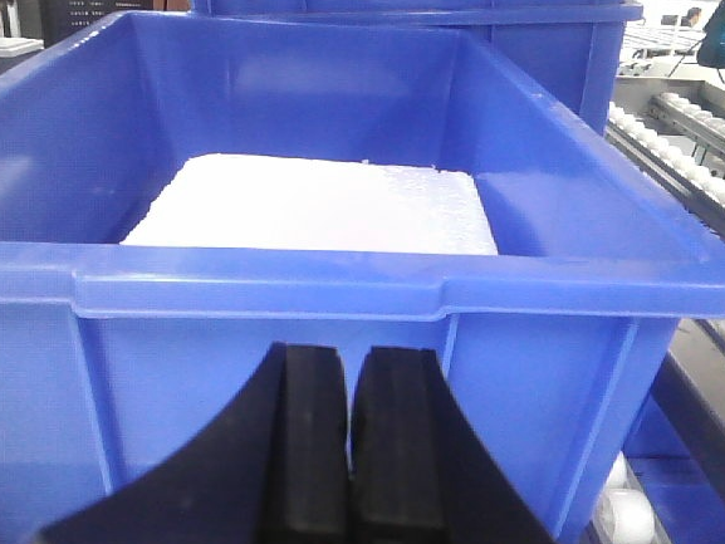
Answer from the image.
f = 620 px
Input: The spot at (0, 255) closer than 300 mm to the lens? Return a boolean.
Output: true
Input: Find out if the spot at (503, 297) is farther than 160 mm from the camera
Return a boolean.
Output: true
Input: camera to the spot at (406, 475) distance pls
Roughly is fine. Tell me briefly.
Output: Estimated at 81 mm.
